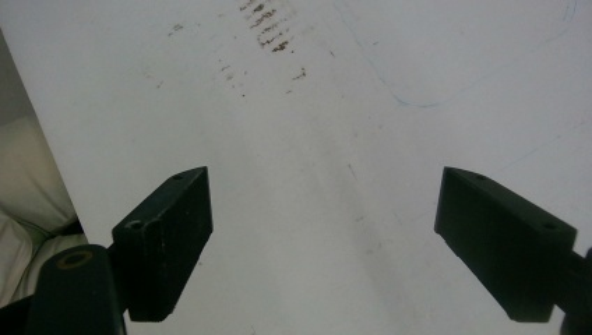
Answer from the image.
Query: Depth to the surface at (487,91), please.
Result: 25.5 cm
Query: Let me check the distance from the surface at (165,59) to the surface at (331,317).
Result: 27.4 cm
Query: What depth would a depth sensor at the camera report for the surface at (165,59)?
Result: 28.6 cm
